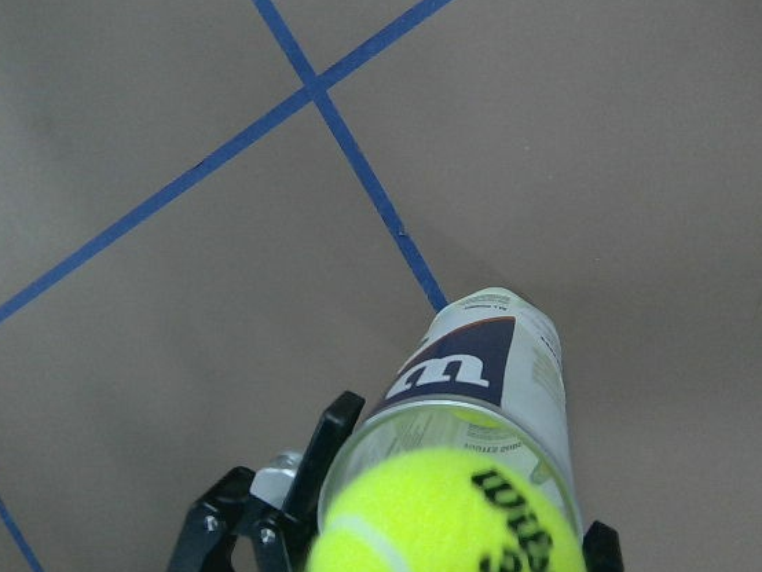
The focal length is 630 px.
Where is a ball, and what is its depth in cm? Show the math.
Pixel: (439, 528)
Opposite edges: (323, 529), (571, 529)
Span in pixels = 571 − 323 = 248 px
Physical span ≈ 5.7 cm
Distance from the camera = focal length × physical span ÷ span in pixels = 630 × 5.7 ÷ 248 = 14.5 cm
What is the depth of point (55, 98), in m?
0.43
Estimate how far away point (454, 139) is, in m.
0.37
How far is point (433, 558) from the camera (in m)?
0.13
